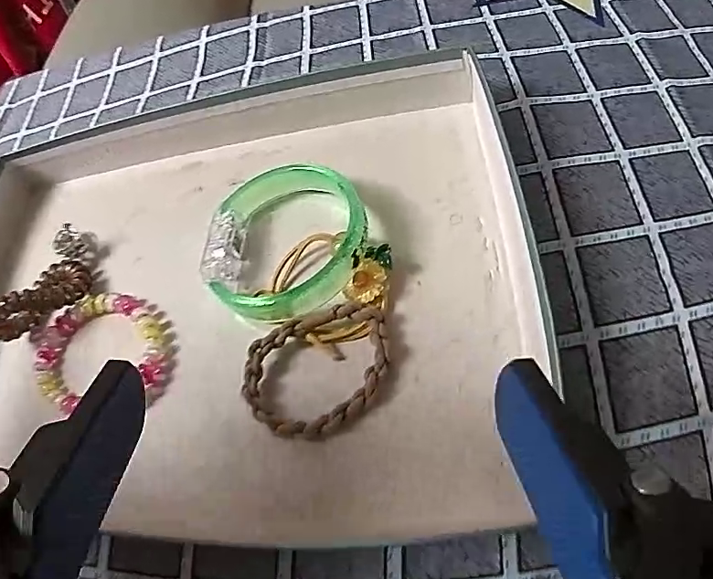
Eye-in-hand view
### Depth-wise, the cream tray near <507, 204> or the point at <603, 530>: which comes first? Tell me briefly.
The point at <603, 530>, by the look of it.

### What distance is the point at <573, 329> from the camera at? Tell me briefly.
Maybe 206 mm.

### Tell which is farther away: the point at <598, 189> or the point at <333, 109>. Answer in a sentence.
The point at <333, 109>, it's more distant.

### The point at <55, 394> or the point at <388, 457>: which one is nearer the camera? Answer in a sentence.
It looks like the point at <388, 457> is nearer.

### I'd like the distance from the camera to the point at <578, 431>. Answer in a sentence.
The point at <578, 431> sits about 90 mm away.

### Could you tell me how far apart the point at <578, 431> and the cream tray near <507, 204> really are? Tell me briefly.
Looks like 143 mm.

